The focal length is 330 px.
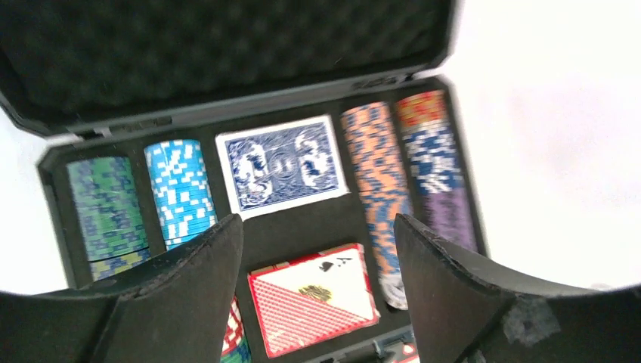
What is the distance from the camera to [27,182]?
0.878 feet

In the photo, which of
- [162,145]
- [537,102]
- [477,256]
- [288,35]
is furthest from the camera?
[537,102]

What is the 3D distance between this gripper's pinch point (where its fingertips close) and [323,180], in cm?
11.0

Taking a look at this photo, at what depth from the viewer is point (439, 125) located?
0.27 m

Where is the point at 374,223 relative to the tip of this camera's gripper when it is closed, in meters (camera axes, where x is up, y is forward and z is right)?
(-0.015, 0.115, 0.044)

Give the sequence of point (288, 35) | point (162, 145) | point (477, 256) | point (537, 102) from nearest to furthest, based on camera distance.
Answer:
1. point (477, 256)
2. point (162, 145)
3. point (288, 35)
4. point (537, 102)

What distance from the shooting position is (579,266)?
37.8cm

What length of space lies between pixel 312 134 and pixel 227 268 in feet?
0.51

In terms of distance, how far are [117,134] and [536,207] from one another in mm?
422

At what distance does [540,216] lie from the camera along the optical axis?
0.37m

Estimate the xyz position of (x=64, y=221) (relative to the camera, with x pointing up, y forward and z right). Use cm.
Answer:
(-2.8, 22.9, -18.3)

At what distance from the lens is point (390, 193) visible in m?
0.26

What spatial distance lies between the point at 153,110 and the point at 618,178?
51.5cm

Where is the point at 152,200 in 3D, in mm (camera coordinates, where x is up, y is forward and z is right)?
(-13, 240, -126)

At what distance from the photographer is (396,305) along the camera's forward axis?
0.28 meters

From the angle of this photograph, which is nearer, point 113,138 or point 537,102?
point 113,138

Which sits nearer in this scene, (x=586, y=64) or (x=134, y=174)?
(x=134, y=174)

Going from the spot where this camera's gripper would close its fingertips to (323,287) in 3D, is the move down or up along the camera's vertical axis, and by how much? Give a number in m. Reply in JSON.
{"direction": "down", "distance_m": 0.065}

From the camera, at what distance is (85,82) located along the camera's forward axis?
0.743 ft

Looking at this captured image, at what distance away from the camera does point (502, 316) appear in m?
0.06

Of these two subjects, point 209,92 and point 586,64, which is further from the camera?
point 586,64

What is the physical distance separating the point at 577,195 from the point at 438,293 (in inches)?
15.47

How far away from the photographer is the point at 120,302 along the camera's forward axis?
0.06 meters

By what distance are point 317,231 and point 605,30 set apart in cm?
44.1

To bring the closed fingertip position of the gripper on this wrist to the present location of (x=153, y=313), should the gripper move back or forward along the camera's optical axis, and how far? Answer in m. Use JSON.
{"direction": "back", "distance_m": 0.080}

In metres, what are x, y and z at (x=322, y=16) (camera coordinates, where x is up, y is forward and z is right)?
(0.130, 0.252, 0.000)

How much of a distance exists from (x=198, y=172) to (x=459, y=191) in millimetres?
210
